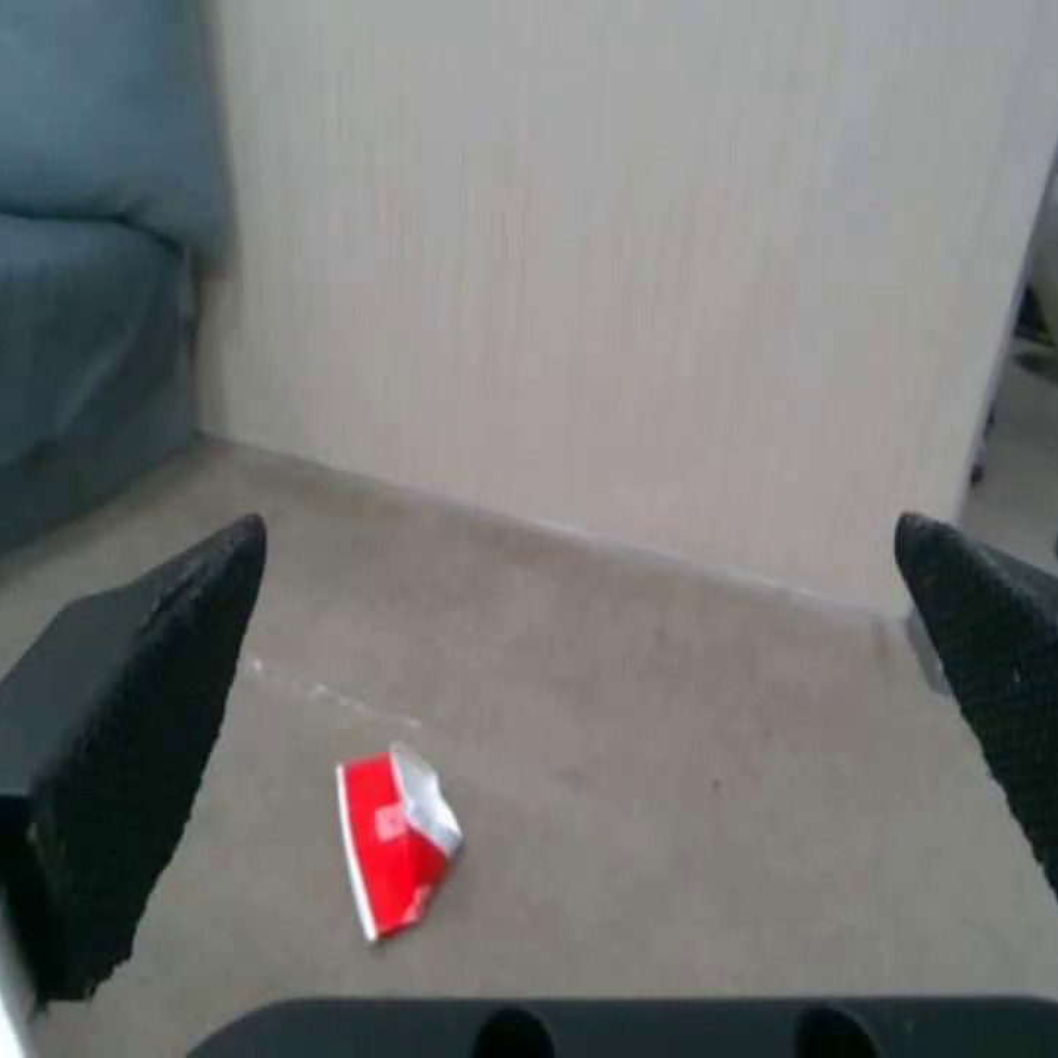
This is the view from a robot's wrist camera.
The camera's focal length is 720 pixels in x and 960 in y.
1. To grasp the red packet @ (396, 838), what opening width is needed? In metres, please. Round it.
0.10 metres.
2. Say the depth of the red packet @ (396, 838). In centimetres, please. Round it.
64 centimetres.
